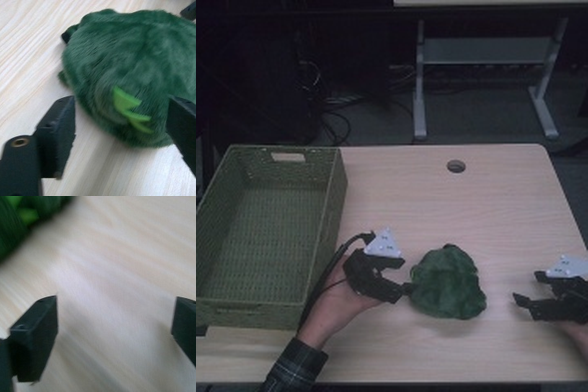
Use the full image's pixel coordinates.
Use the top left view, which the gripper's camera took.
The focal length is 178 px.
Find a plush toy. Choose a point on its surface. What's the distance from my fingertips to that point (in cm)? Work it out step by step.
Where the fingertips would meet: at (121, 109), depth ≈ 11.4 cm
Plush toy: at (149, 68), depth ≈ 12.9 cm
Ahead = object depth − fingertip depth = 12.9 − 11.4 = 1.5 cm
Right of the fingertips ≈ 2.2 cm
Down from the fingertips ≈ -2.9 cm
Straight-line distance = √(ahead² + right² + down²) = √(1.5² + 2.2² + (-2.9)²) = 3.9 cm
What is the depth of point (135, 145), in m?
0.16
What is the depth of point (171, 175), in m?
0.16
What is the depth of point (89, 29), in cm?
17.0
